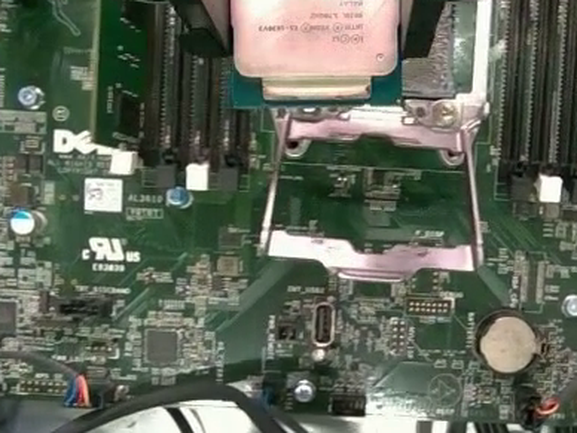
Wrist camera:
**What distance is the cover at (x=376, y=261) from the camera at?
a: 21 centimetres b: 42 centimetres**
a

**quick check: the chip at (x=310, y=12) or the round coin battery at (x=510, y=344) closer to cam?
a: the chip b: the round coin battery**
a

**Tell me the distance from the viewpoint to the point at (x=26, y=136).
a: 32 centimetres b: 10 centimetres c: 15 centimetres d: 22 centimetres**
d

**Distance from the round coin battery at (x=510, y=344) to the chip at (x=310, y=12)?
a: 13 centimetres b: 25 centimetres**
a

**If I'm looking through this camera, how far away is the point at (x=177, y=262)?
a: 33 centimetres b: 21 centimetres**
b

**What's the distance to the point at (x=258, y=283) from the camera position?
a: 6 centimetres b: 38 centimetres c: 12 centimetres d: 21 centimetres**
d

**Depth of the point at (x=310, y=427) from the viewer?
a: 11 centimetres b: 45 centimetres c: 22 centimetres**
c

